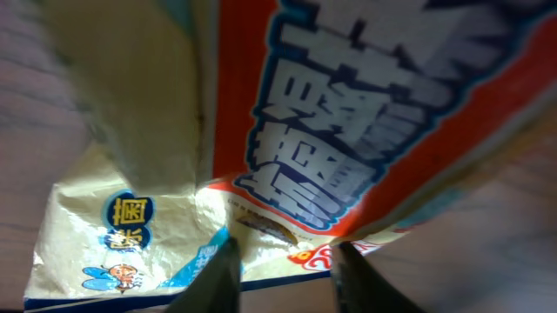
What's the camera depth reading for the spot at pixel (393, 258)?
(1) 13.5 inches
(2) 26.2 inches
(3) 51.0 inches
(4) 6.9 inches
(4) 6.9 inches
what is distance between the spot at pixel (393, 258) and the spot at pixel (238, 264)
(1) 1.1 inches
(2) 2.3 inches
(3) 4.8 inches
(3) 4.8 inches
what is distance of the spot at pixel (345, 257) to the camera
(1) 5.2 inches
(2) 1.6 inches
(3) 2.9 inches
(3) 2.9 inches
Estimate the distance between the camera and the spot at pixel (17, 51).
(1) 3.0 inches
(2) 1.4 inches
(1) 3.0 inches
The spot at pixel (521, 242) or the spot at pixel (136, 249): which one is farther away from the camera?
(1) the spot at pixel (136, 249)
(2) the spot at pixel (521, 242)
(2) the spot at pixel (521, 242)
